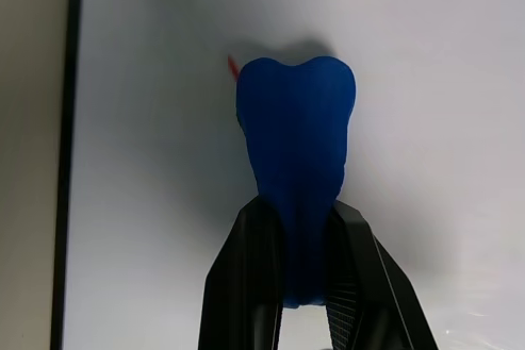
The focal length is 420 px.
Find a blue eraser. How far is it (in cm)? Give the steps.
Location: (294, 109)
Edge pixels: (296, 66), (296, 306)
Size in the image = 306 - 66 = 240 px
Real size ~ 7.0 cm
Depth = focal length * real size / size in the image = 420 * 7.0 / 240 = 12.2 cm
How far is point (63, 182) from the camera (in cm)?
14.1
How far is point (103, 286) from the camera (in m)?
0.149
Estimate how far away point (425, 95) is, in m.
0.141
